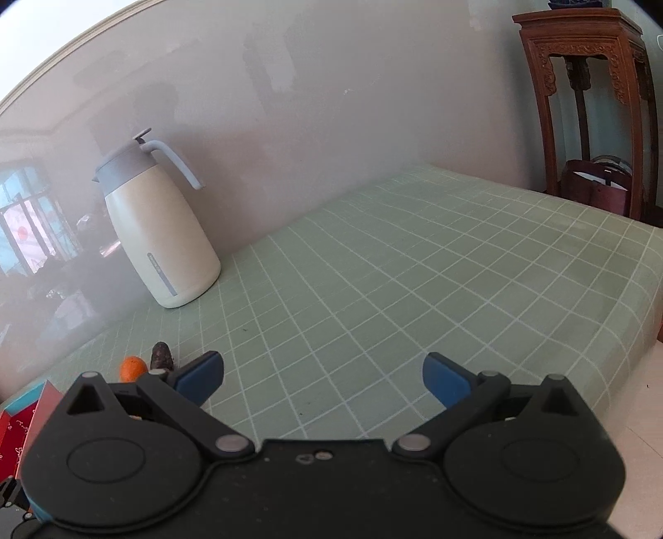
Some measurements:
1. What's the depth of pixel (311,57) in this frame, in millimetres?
474
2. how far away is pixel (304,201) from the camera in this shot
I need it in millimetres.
587
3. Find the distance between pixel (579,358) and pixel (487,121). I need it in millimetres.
747
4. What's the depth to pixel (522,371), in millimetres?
173
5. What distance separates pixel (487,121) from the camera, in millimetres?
660
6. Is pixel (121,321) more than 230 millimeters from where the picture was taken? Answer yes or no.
yes
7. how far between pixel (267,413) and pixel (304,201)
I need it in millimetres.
442
